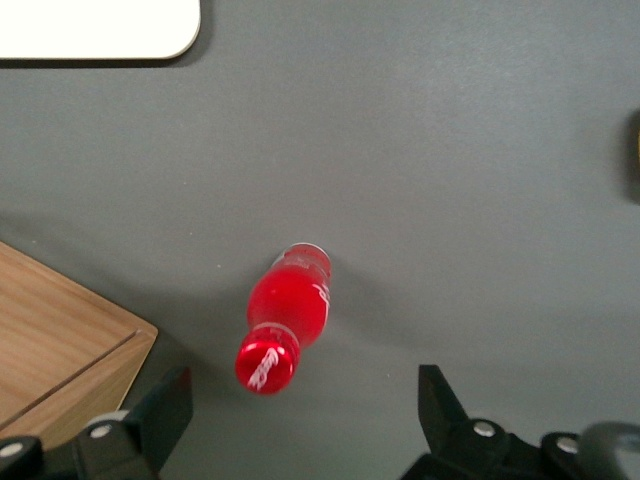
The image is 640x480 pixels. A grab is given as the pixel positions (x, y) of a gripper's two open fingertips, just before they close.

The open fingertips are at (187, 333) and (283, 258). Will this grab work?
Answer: No

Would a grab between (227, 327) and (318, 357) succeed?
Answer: Yes

